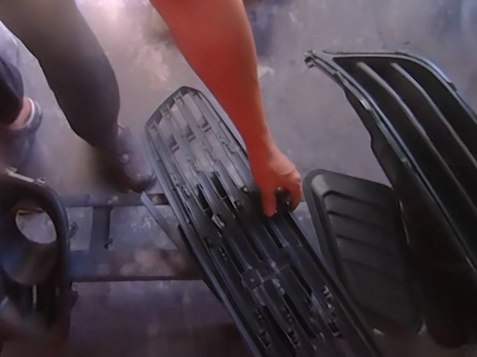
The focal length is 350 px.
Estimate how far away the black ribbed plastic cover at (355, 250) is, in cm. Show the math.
Opposite edges: (343, 174), (392, 331)
Real size ≈ 29.8 cm
Apparent size = √((392 − 343)² + (331 − 174)²) = 164 px
Distance = focal length × real size ÷ apparent size = 350 × 29.8 ÷ 164 = 63.6 cm
